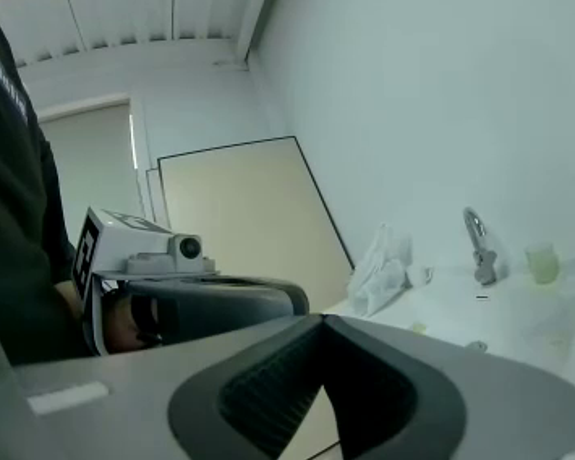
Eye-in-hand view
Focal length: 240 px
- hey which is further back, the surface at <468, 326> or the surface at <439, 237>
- the surface at <439, 237>
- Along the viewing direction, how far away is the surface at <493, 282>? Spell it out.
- sixty centimetres
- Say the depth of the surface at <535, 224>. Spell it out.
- forty-eight centimetres
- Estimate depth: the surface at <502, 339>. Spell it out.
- fifty centimetres
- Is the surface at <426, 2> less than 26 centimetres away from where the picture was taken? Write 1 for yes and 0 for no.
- 0
